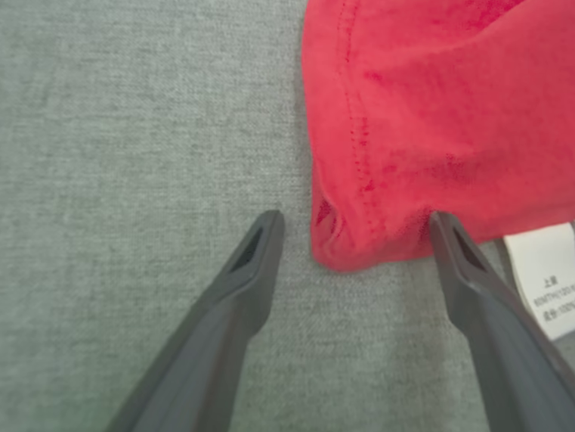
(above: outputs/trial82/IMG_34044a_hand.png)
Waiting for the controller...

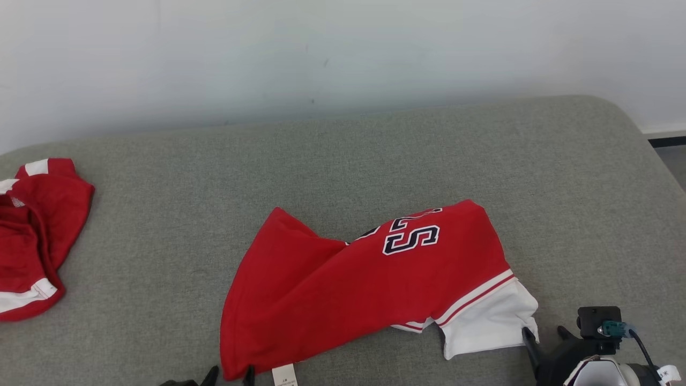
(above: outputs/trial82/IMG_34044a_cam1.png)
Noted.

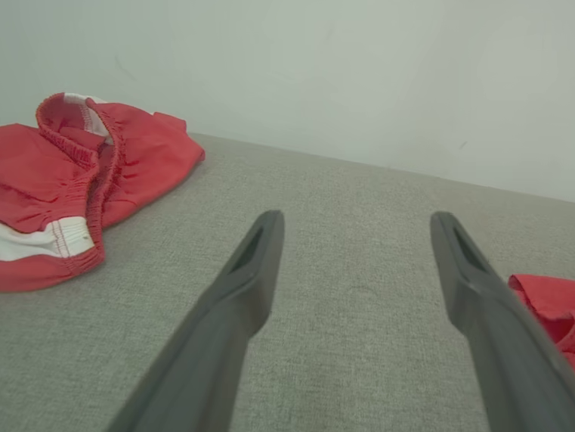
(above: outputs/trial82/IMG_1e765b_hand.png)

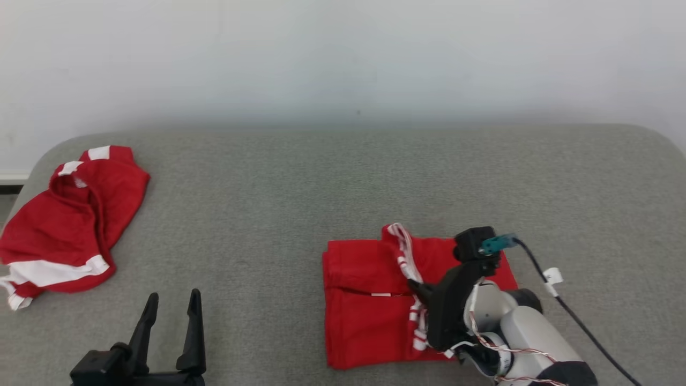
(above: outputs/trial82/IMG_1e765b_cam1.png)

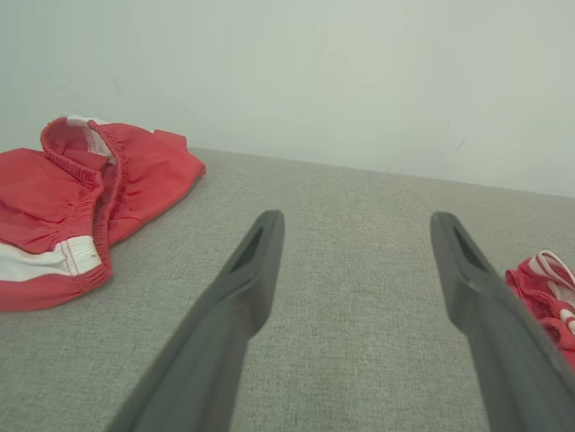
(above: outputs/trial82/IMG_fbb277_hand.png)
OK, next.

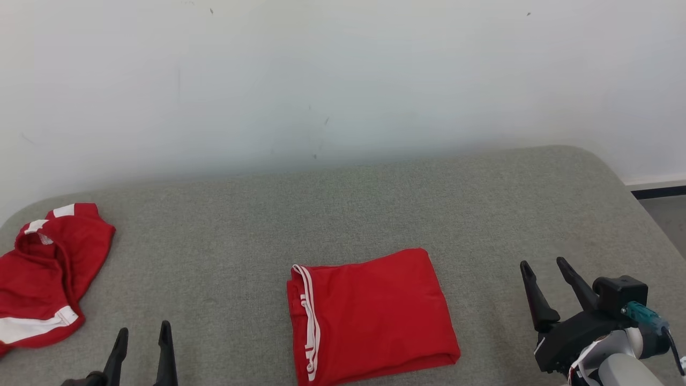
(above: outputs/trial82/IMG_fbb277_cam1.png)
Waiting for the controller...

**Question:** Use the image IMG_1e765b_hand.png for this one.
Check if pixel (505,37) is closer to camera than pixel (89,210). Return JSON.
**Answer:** {"estimate": false}

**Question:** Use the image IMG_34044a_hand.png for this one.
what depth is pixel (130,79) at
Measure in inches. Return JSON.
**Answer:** {"estimate_in": 4.4}

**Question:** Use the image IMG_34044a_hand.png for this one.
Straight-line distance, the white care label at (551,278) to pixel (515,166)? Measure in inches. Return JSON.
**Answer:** {"estimate_in": 1.4}

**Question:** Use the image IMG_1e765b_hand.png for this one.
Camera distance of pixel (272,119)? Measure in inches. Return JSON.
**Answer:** {"estimate_in": 24.6}

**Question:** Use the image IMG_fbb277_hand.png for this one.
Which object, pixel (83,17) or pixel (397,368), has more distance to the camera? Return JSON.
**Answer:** {"estimate": "pixel (83,17)"}

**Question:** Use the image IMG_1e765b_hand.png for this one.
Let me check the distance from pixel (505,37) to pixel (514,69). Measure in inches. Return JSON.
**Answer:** {"estimate_in": 2.1}

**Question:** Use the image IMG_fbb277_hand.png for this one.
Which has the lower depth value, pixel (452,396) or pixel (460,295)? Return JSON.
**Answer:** {"estimate": "pixel (460,295)"}

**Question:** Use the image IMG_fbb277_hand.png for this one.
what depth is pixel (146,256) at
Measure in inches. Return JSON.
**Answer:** {"estimate_in": 11.7}

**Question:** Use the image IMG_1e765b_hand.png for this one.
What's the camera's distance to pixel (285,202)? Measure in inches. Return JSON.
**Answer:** {"estimate_in": 13.5}

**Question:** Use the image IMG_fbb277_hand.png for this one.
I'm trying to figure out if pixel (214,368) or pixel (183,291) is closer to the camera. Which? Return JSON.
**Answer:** {"estimate": "pixel (214,368)"}

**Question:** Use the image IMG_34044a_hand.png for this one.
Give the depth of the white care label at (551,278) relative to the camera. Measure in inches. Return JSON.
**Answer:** {"estimate_in": 3.9}

